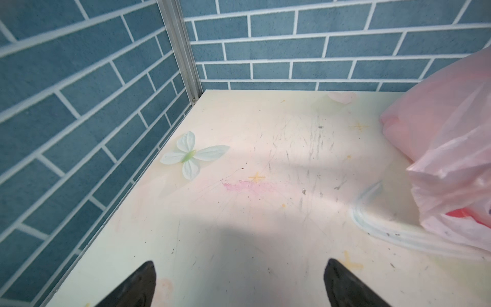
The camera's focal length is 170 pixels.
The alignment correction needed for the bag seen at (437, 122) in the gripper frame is 22.8 cm right and 4.4 cm up.
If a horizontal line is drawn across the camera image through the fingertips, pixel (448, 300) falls below it.
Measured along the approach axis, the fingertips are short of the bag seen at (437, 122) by 13.3 cm.
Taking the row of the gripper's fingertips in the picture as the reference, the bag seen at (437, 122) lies above it.
